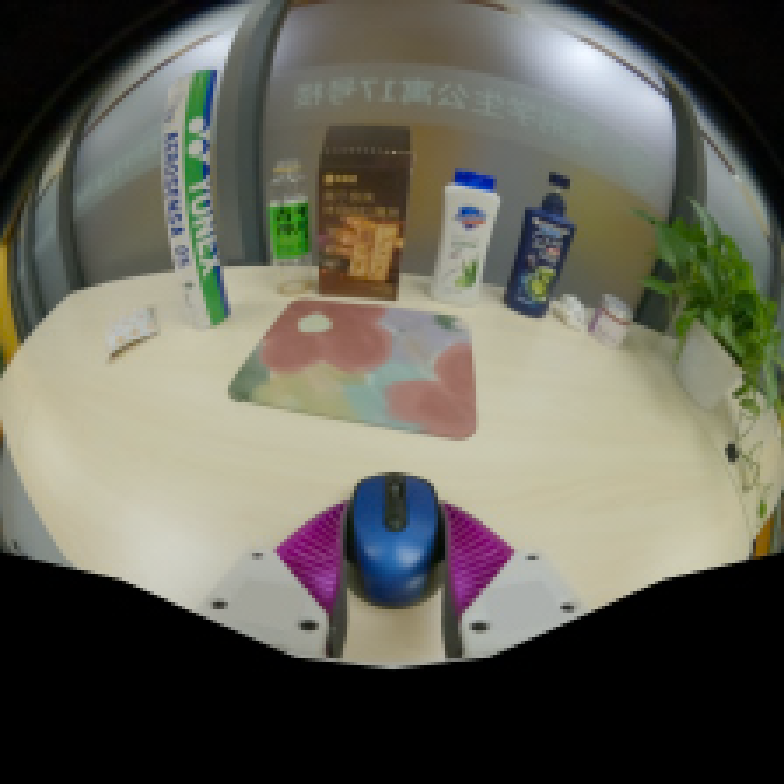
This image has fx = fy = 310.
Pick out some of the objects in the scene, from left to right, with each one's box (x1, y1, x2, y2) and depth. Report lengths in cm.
floral mouse pad: [228, 301, 476, 438], 32.9 cm
brown box: [318, 126, 413, 301], 30.5 cm
white bottle: [430, 172, 500, 304], 33.0 cm
dark blue pump bottle: [504, 172, 578, 318], 34.7 cm
small white packet: [553, 294, 588, 332], 43.6 cm
small white jar: [588, 294, 634, 346], 39.4 cm

